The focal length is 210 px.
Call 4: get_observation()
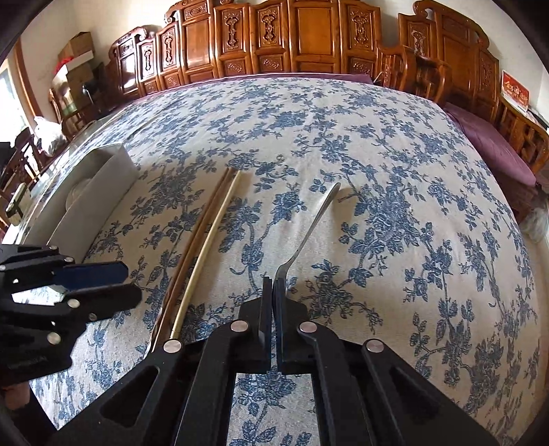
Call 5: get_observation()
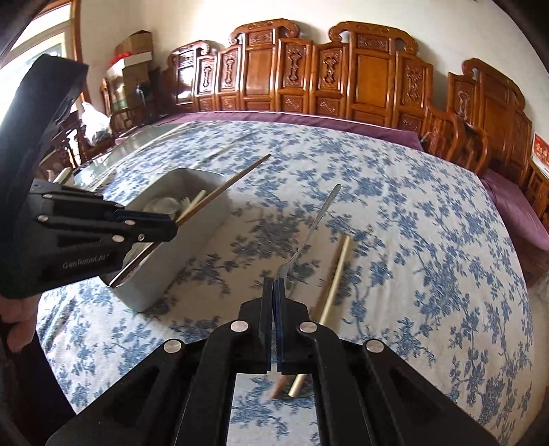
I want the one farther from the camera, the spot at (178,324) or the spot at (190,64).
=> the spot at (190,64)
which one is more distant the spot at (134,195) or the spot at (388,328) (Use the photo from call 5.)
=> the spot at (134,195)
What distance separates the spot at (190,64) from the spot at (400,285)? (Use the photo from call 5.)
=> approximately 194.4 cm
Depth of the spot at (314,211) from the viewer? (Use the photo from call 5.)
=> approximately 30.3 cm
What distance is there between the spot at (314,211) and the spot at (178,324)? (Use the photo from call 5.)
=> approximately 23.0 cm
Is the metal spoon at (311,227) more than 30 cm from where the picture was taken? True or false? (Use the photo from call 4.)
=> false
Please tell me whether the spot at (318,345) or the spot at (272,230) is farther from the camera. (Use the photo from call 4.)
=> the spot at (272,230)
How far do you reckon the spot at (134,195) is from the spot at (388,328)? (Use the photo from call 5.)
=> approximately 48.3 cm
